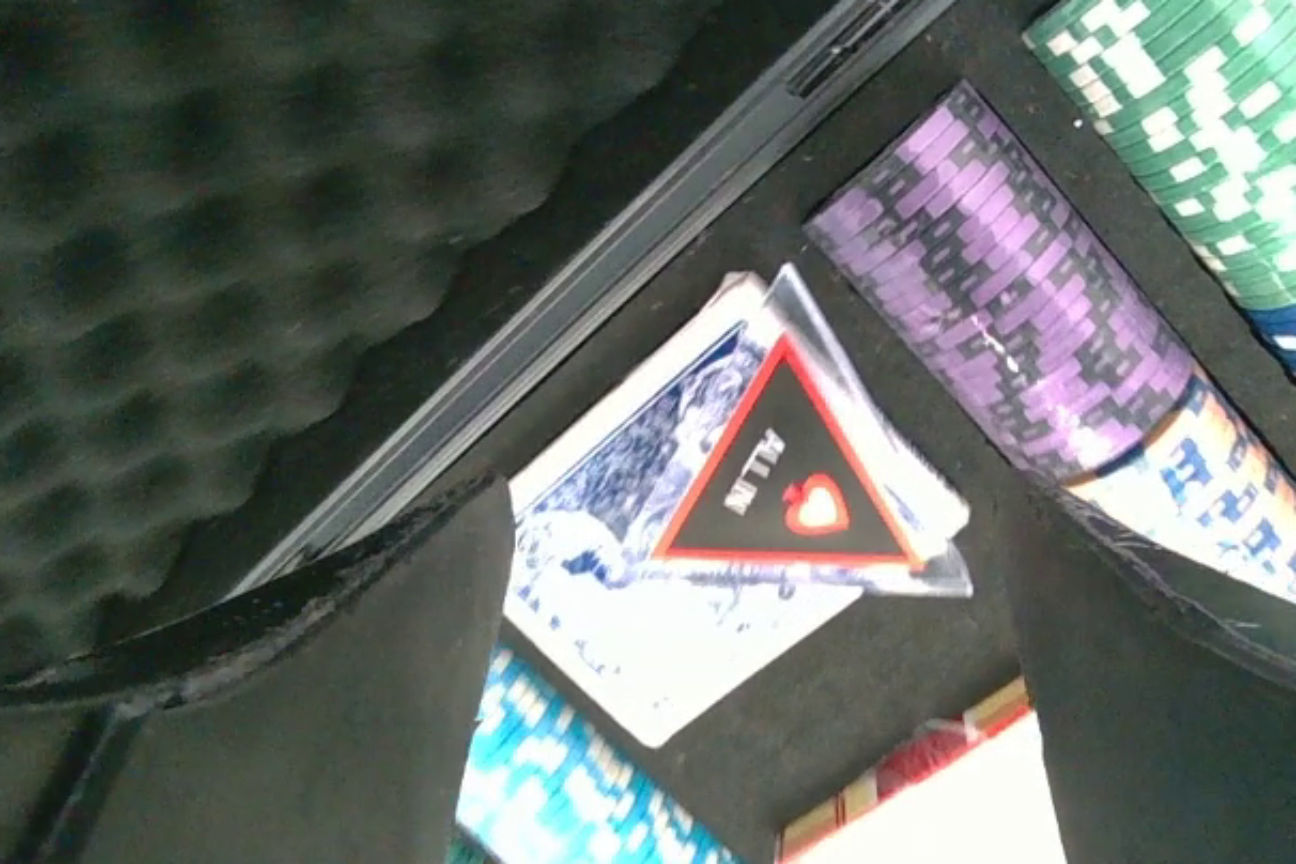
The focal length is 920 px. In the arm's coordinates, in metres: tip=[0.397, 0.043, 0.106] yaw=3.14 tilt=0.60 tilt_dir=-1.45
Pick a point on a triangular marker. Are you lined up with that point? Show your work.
Triangular marker: pixel (785, 505)
Spot straight below the gripper: (767, 426)
Offset right in the picture ≈ 0.004 m
Offset up in the picture ≈ -0.017 m
Picture right, in the arm's axes = (cos(yaw), sin(yaw)) = (cos(3.14), sin(3.14)) = (-1.000, 0.002)
Picture up, in the arm's axes = (-sin(yaw), cos(yaw)) = (-0.002, -1.000)
Move = offset right · picture right + offset up · picture up = 0.004 · (-1.000, 0.002) + (-0.017) · (-0.002, -1.000) = (-0.004, 0.017) m
New position = tip + move = (0.397, 0.043) + (-0.004, 0.017) = (0.393, 0.060) m
Distance to move = √((-0.004)² + 0.017²) = 0.017 m
Lined up (within 0.02 m)? 0.017 < 0.02, so yes
